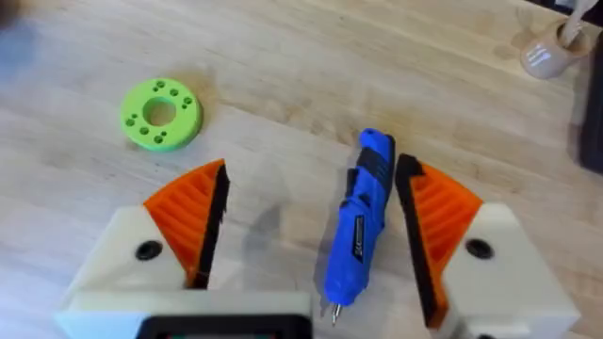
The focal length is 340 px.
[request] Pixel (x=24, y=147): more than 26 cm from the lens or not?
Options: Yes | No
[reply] Yes
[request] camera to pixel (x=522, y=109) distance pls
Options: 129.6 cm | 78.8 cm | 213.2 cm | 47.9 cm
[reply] 47.9 cm
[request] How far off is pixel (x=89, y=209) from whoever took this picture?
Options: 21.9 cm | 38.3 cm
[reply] 38.3 cm
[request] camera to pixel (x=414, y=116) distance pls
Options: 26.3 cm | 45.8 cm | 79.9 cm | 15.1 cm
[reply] 45.8 cm
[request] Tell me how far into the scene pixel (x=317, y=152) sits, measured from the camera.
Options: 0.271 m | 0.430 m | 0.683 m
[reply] 0.430 m
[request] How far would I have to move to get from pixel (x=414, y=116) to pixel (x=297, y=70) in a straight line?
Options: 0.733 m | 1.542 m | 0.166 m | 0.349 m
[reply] 0.166 m
